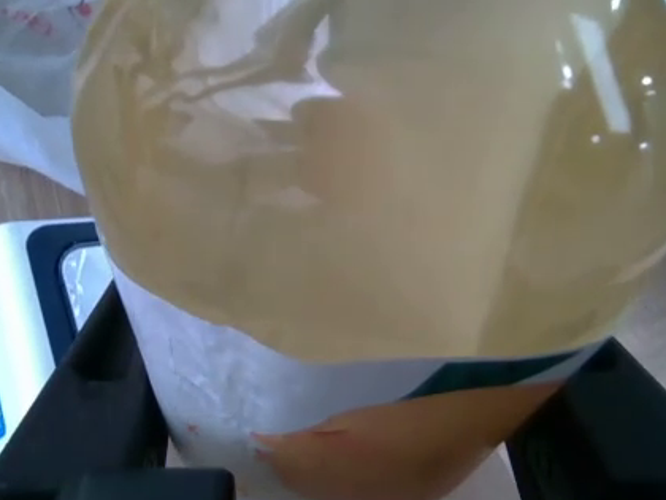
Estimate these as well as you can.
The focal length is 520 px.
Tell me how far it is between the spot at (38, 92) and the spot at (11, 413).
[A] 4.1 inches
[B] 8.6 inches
[B] 8.6 inches

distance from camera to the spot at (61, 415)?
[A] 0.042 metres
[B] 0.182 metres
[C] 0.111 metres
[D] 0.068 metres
[D] 0.068 metres

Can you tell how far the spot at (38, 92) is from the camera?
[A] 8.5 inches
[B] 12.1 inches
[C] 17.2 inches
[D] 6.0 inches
[B] 12.1 inches

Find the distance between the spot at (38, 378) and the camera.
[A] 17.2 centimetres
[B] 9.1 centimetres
[A] 17.2 centimetres

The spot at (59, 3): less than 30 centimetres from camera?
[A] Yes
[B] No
[B] No

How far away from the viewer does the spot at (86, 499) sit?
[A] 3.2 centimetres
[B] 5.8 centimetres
[B] 5.8 centimetres

